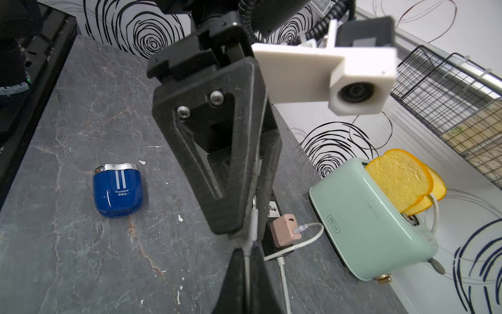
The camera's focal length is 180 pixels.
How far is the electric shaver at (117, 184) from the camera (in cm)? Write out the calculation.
True span ≈ 6.8 cm
Opposite edges: (117, 164), (119, 216)
Apparent span = √((119 − 117)² + (216 − 164)²) = 52 px
Depth = focal length × true span / apparent span = 180 × 6.8 / 52 = 23.5 cm
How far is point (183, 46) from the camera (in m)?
0.098
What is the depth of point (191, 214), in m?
0.298
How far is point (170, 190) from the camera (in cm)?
30.5
